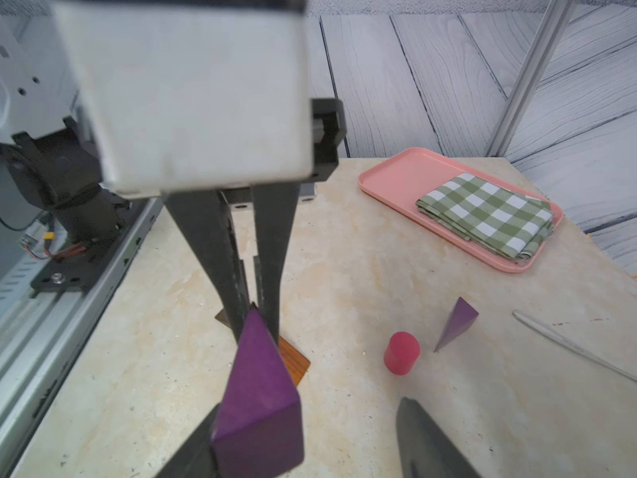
Which one is more distant from the lens: the spot at pixel (410, 395) or the spot at pixel (564, 110)? Answer in a sentence.
The spot at pixel (564, 110) is more distant.
What is the distance between the spot at pixel (431, 266) and the pink cylinder at (402, 352), measured point to point in mm? Tell me briefly.
About 160 millimeters, straight-line.
please estimate depth for the pink cylinder at (402, 352)
In mm, please. Answer in a sentence.
It's about 252 millimeters away.
Quick one: depth of the spot at pixel (431, 266) in mm? Tell me briefly.
375 millimeters, roughly.
